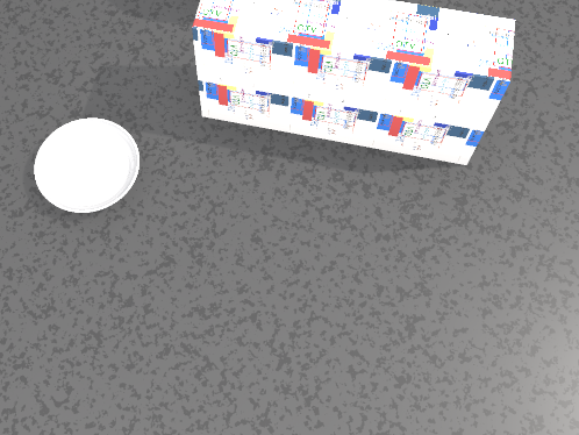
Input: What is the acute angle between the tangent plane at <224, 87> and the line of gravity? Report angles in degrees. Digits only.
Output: 0
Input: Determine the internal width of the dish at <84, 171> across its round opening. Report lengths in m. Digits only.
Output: 0.06
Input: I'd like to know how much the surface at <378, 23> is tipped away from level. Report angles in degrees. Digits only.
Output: 0
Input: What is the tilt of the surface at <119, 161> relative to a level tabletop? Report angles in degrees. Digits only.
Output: 0
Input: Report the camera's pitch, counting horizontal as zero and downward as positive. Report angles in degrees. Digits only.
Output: 67
